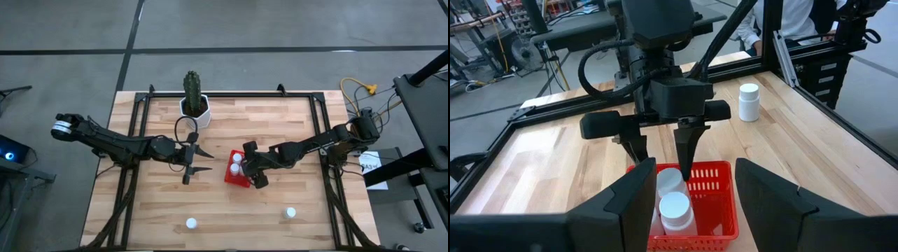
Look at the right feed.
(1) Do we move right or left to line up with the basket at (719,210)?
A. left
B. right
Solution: B
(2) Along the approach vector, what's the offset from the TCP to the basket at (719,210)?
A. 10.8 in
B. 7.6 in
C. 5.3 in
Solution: B
